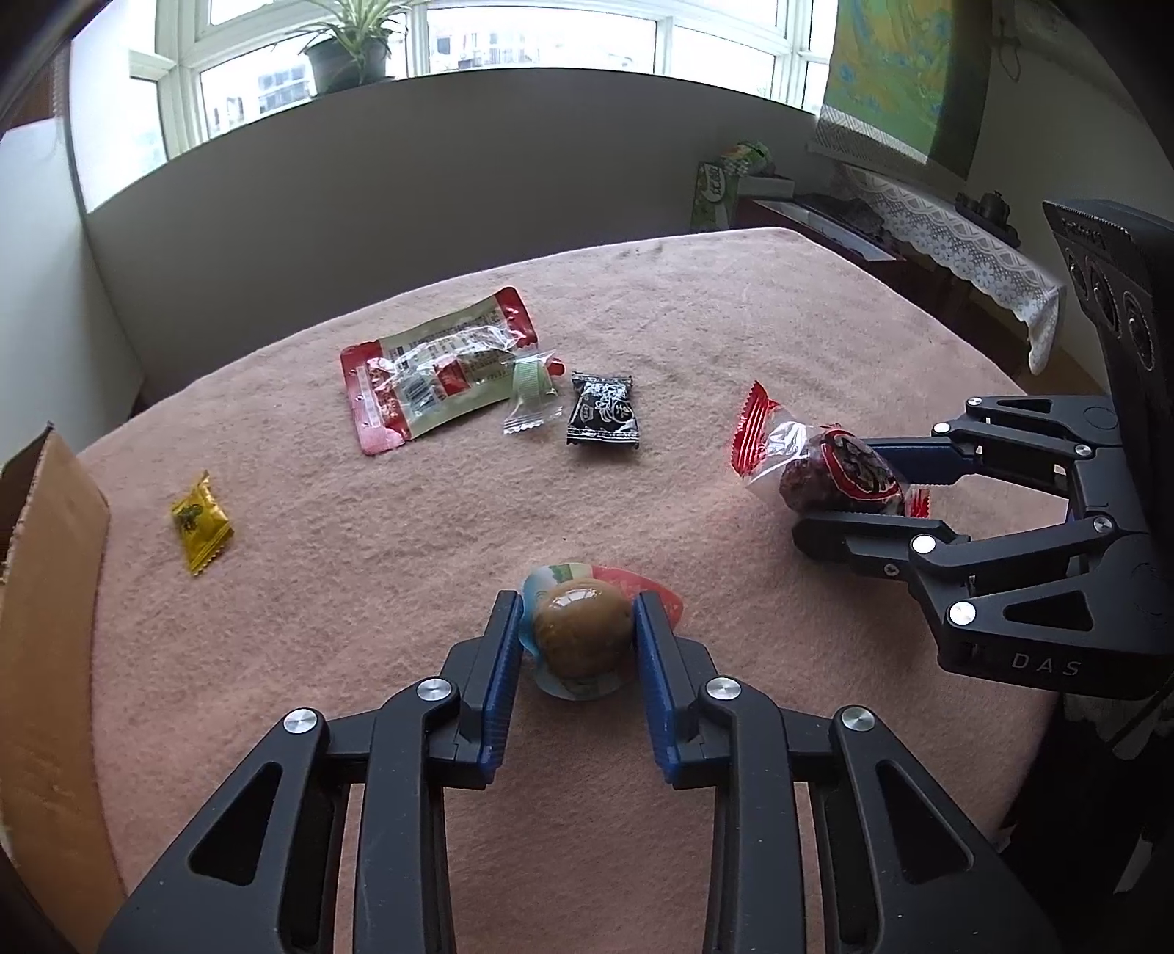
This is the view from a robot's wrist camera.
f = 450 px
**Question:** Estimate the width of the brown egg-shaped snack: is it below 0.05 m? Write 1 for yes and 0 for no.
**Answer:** 1

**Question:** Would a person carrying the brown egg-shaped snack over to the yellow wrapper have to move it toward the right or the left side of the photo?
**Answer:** left

